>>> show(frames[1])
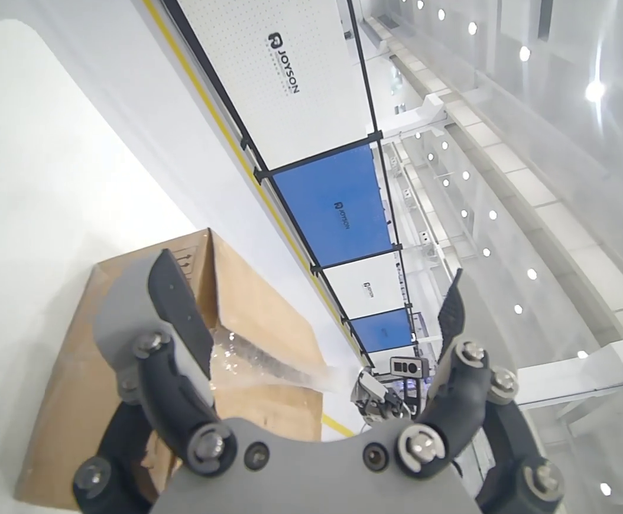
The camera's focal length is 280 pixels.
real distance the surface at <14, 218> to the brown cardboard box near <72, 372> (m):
0.16
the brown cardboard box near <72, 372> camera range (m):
0.26
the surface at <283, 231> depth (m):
3.03
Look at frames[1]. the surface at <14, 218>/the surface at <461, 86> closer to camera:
surface at <14, 218>
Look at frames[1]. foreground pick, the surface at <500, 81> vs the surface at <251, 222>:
surface at <251, 222>
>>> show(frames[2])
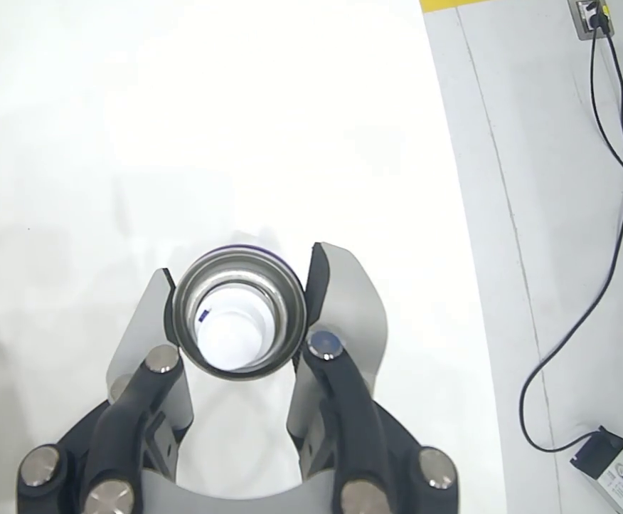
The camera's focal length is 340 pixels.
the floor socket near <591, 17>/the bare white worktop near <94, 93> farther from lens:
floor socket
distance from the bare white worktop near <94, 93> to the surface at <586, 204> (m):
1.13
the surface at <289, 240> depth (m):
0.20
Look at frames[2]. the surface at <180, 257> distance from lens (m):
0.19
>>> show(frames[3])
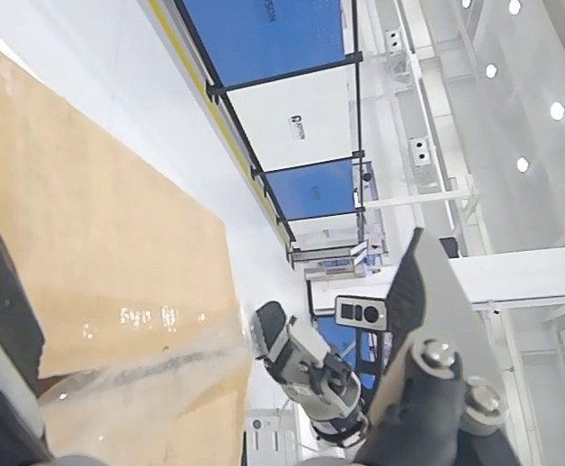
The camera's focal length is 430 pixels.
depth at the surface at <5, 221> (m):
0.14
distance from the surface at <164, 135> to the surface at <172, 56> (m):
0.63
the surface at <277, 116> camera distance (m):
3.73
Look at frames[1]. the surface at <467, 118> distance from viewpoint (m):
7.78
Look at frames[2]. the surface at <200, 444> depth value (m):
0.20
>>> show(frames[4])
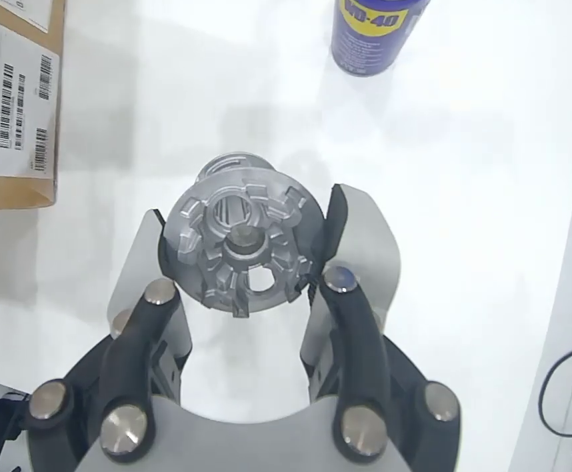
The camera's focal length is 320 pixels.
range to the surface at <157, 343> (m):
0.08
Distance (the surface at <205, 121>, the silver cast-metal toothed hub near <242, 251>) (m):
0.16
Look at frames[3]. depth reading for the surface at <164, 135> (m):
2.39
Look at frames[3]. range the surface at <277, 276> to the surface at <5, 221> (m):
5.42
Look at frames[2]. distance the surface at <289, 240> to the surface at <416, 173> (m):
0.08
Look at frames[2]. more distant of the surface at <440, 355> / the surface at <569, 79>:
surface at <569, 79>
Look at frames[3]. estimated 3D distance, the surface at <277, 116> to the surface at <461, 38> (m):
5.29
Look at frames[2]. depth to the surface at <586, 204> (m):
0.95
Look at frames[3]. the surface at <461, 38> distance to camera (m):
7.50
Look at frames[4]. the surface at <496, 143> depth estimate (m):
0.21
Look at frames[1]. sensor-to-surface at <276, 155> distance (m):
2.48
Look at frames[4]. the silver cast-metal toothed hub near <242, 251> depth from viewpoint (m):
0.10
